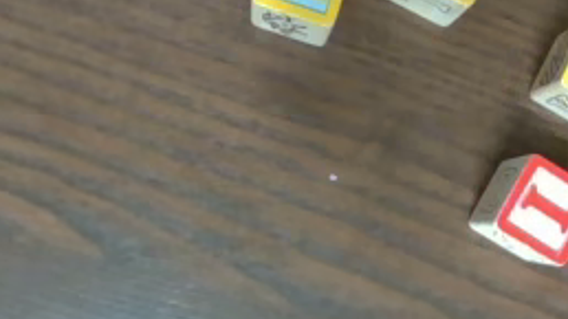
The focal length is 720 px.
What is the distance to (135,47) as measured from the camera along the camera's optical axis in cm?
27.7

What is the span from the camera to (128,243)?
0.890ft

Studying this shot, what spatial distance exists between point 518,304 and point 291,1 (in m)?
0.146

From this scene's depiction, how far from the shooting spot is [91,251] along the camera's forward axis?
0.270 metres

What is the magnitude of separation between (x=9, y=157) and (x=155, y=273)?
0.070 metres

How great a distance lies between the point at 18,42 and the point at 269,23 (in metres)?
0.094

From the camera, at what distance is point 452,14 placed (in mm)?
268

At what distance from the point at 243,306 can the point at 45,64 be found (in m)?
0.118

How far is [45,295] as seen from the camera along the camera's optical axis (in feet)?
0.879

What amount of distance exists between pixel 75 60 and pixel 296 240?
0.353 ft

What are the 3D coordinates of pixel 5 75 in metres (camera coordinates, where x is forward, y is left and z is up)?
(0.273, 0.104, 0.031)

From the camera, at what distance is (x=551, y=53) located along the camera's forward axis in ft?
0.920

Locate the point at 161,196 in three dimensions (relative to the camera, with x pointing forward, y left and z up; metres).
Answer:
(0.273, 0.046, -0.015)

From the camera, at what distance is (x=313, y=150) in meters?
0.278

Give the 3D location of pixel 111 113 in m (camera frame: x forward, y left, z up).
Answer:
(0.274, 0.065, 0.017)

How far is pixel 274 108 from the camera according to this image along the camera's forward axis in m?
0.278

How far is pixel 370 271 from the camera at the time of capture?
0.275 m

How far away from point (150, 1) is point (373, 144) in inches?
3.96
